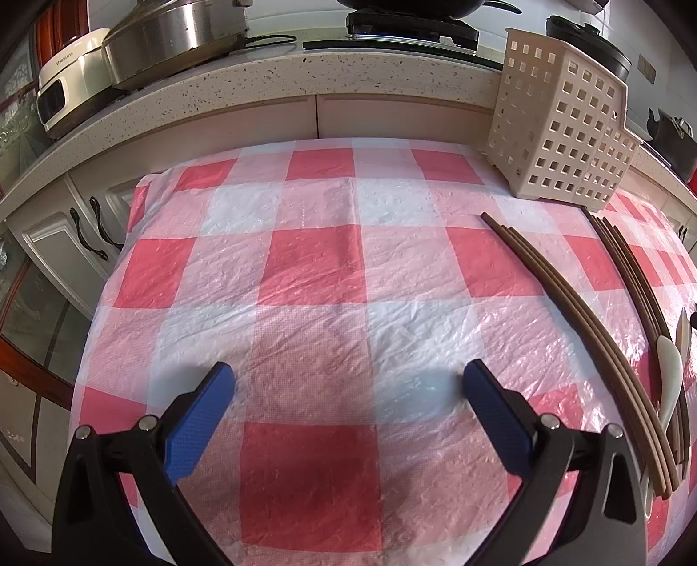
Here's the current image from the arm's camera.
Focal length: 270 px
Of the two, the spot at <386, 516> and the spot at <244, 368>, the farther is the spot at <244, 368>.
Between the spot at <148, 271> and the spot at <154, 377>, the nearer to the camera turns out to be the spot at <154, 377>.
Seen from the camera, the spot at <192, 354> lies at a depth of 118 millimetres.
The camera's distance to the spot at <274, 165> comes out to 221 millimetres.
